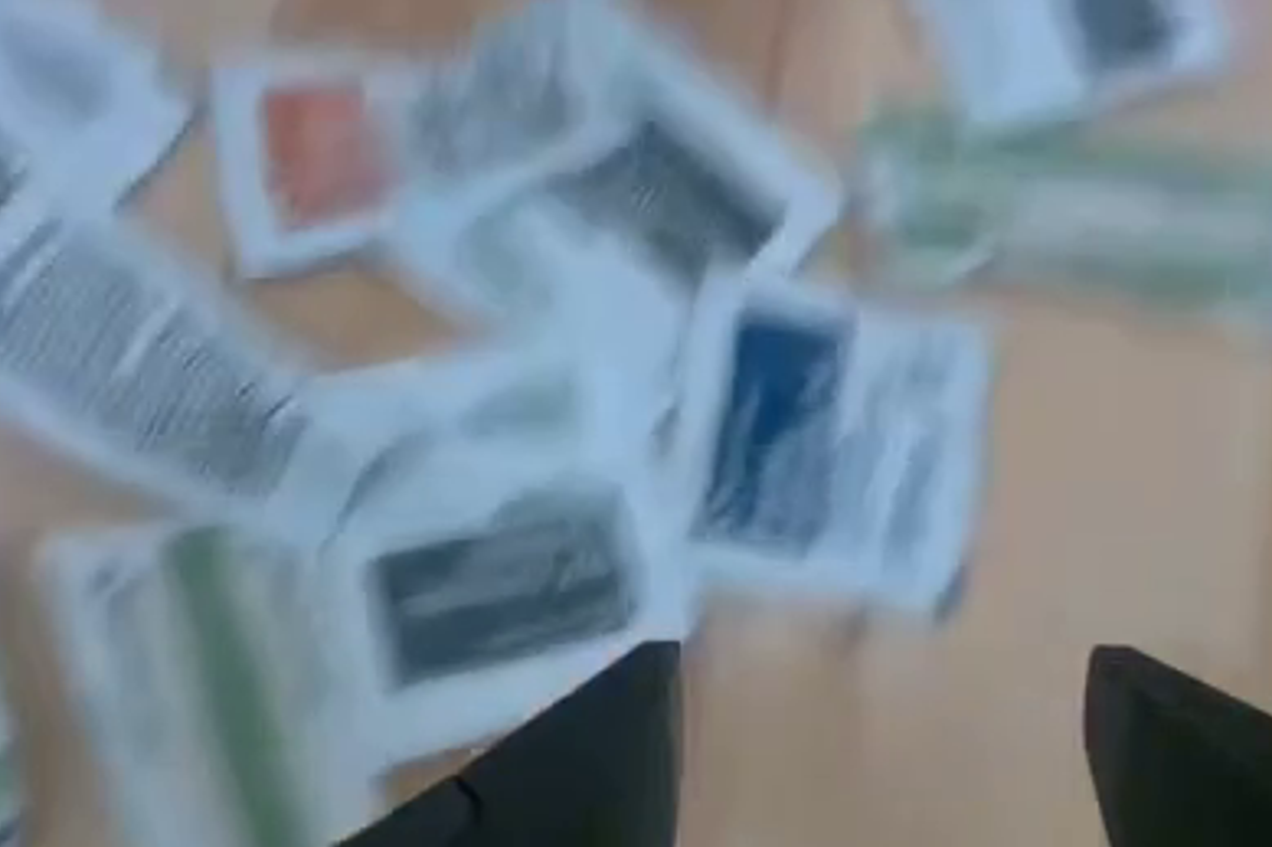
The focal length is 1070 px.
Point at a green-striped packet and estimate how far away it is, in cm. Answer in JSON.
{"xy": [1165, 224], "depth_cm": 19.0}
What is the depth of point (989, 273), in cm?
18.1
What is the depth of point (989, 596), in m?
0.175
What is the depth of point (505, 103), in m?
0.163
